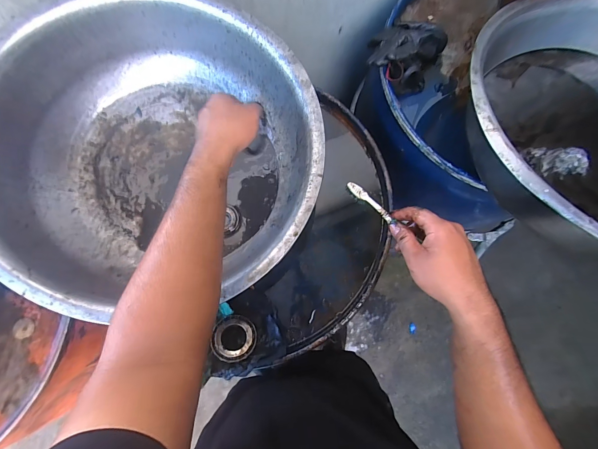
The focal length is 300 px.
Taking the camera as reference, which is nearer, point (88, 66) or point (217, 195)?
point (217, 195)

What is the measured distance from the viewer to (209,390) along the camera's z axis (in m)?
1.255

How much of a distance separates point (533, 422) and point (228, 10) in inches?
26.48

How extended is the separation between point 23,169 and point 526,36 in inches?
35.73

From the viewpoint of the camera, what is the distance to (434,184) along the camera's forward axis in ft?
2.139

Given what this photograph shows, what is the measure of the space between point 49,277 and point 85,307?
0.073 metres

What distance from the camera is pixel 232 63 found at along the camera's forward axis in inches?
22.05

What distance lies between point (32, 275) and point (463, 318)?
0.525 metres

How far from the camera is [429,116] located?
657mm

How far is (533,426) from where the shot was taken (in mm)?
300

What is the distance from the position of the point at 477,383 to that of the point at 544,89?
56.2cm

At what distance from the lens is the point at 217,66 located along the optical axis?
580mm

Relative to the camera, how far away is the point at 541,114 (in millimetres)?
549

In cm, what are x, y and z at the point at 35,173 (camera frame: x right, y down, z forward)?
(-44.1, -8.5, 50.0)

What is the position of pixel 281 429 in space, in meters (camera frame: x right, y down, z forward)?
(-0.018, 0.208, 0.304)

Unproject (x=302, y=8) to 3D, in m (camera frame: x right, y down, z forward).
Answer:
(0.008, -0.479, 0.660)

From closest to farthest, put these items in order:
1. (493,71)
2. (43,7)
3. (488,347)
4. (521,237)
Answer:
1. (488,347)
2. (43,7)
3. (493,71)
4. (521,237)

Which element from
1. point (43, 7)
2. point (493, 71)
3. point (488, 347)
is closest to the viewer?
point (488, 347)

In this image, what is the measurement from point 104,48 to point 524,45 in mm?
769

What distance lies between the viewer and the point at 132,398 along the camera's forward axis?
0.217 meters

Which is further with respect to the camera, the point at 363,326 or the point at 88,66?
the point at 363,326

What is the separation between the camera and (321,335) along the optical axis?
496 millimetres
